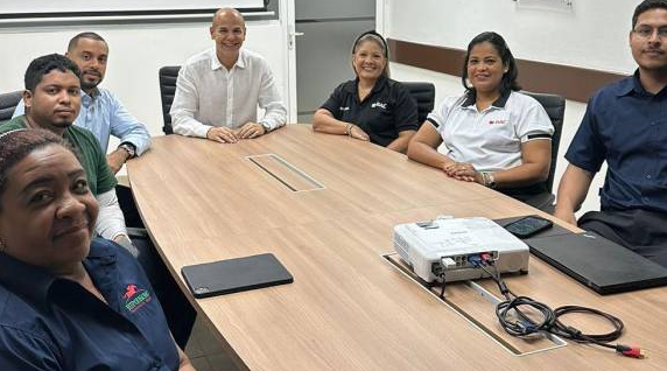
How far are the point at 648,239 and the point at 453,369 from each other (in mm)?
1387

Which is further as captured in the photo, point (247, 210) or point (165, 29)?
point (165, 29)

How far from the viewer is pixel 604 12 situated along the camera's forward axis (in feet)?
11.7

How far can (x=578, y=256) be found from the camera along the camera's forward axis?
1755 millimetres

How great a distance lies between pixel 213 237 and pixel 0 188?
2.97ft

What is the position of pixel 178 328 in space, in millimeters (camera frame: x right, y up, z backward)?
(-524, -484, -2245)

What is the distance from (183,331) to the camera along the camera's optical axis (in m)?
2.26

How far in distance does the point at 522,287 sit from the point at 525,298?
88mm

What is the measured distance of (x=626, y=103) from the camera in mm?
2478

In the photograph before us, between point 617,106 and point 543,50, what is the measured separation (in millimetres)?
1613

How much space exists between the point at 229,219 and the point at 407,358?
3.24 ft

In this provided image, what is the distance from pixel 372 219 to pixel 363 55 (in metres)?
1.53

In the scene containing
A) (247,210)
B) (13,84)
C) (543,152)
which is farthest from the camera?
(13,84)

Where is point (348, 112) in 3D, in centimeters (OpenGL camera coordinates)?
(8, 40, -359)

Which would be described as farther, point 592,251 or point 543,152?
point 543,152

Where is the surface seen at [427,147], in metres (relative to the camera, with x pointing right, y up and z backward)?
(0.41, 0.16, -2.87)

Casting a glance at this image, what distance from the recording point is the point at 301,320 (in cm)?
147

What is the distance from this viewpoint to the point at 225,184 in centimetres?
255

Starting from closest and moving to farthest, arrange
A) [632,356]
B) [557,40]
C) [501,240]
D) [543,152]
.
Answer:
1. [632,356]
2. [501,240]
3. [543,152]
4. [557,40]

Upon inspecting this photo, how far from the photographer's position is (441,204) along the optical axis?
2284 mm

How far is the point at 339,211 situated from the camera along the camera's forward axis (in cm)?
222

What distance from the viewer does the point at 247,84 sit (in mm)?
3642

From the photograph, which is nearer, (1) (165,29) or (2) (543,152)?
(2) (543,152)
